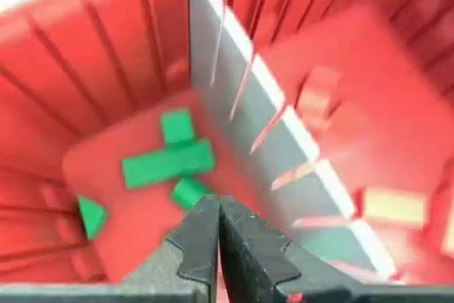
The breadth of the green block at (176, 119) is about 0.030 meters.
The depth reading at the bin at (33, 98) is 0.251 meters.
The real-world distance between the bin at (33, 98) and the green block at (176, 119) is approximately 0.140 meters.
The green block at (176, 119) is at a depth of 0.348 meters.
